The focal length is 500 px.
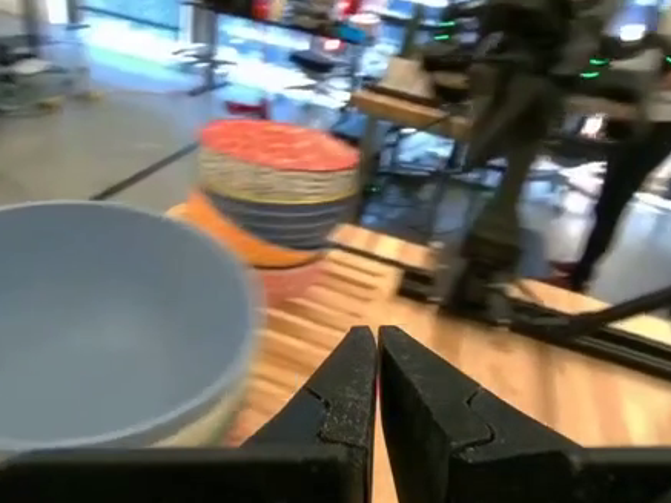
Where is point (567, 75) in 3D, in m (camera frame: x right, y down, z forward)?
(0.177, -0.134, 0.381)

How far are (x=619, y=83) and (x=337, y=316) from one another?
29.5cm

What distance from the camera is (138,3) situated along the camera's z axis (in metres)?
4.832

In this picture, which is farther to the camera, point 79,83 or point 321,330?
point 79,83

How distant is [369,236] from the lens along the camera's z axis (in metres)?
0.945

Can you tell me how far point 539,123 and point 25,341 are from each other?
38.4cm

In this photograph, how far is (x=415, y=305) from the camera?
811mm

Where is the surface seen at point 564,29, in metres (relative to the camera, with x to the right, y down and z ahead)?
(0.173, -0.168, 0.379)

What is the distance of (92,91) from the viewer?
4104mm

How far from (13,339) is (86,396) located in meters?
0.044

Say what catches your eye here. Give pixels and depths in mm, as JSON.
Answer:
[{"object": "plain blue bowl", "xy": [49, 327], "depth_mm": 255}]

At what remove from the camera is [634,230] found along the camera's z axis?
374.2 centimetres

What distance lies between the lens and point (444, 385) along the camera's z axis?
7.5 cm

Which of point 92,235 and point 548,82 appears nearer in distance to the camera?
point 92,235

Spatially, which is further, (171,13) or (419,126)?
(171,13)

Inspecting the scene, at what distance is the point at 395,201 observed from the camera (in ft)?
10.308

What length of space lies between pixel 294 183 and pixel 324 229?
0.058 m

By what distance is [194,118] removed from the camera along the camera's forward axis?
3.940 m
